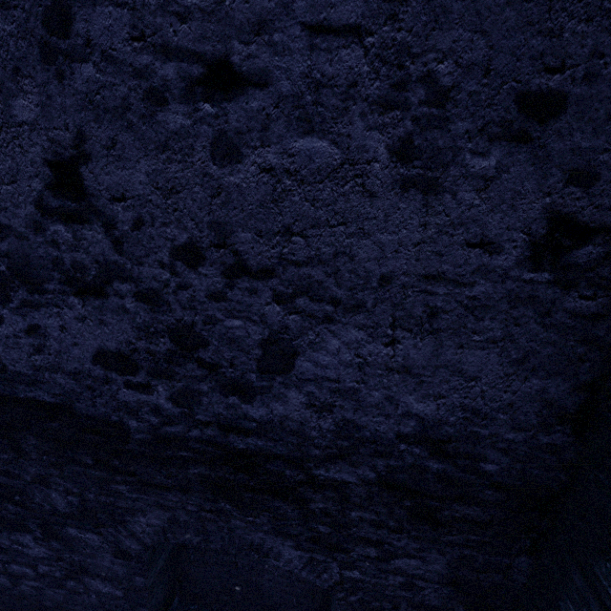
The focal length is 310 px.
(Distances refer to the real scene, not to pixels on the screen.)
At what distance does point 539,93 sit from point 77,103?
82.5 inches

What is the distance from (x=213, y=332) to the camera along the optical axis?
1.72 m

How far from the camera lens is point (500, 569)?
6.21ft

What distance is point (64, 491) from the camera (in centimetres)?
220

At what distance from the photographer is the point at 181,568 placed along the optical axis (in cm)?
284

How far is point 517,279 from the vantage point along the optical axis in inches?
56.9

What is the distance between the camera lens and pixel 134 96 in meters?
1.45

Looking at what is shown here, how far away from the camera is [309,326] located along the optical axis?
1639 millimetres

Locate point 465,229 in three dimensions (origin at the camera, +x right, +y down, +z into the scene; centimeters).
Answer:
(74, -35, 142)

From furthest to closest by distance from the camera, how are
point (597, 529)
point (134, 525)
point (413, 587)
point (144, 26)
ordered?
point (134, 525) > point (413, 587) > point (597, 529) > point (144, 26)

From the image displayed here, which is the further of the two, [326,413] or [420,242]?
[326,413]

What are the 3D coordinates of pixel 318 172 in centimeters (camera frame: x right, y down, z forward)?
(6, -62, 143)

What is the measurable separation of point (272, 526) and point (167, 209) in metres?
2.08

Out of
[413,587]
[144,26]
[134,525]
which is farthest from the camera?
[134,525]

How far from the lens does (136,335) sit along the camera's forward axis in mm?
1788

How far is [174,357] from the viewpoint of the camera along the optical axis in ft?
5.89

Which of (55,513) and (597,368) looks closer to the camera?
(597,368)

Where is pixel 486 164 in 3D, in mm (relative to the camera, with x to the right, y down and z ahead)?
(793, -617, 1339)

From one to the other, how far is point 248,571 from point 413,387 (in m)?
2.45

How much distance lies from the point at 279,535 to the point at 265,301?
5.31ft

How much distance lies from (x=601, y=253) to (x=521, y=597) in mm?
2141

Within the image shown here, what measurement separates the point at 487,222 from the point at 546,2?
0.82 metres
